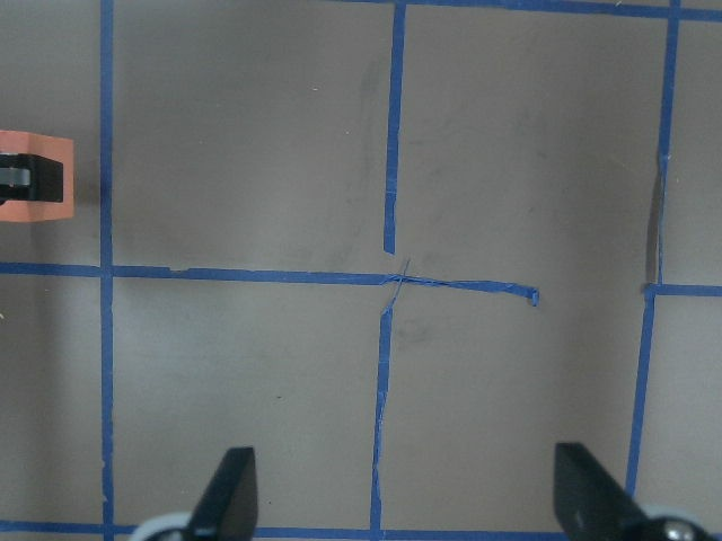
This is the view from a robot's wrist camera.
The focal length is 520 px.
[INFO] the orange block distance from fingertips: 36 cm
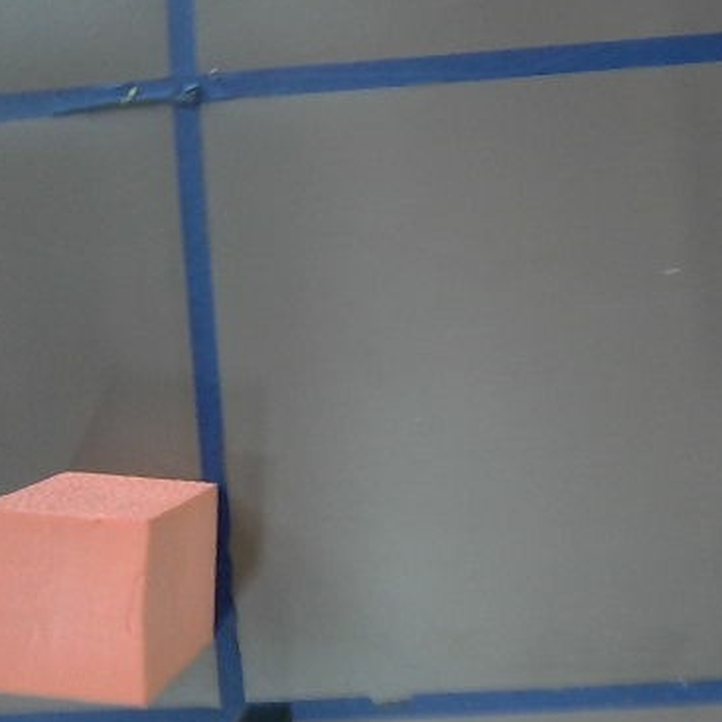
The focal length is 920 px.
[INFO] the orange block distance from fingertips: 19 cm
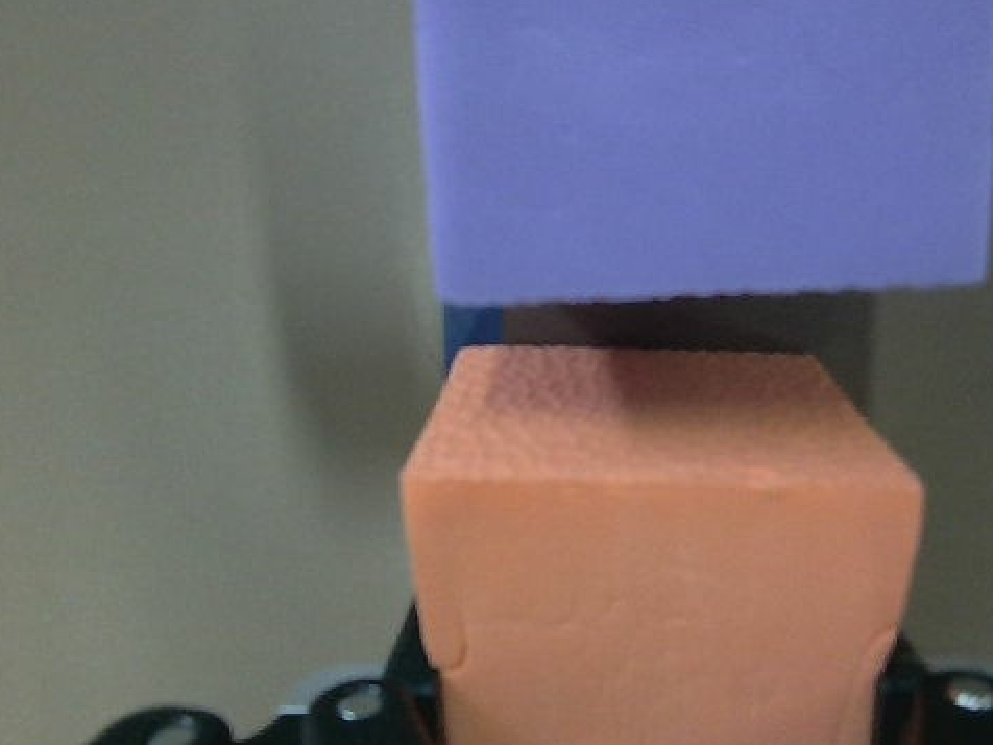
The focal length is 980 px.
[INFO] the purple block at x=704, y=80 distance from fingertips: 9 cm
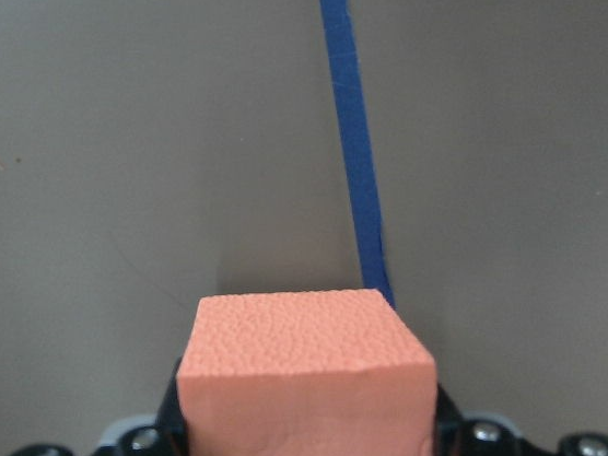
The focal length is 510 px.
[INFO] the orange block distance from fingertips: 4 cm
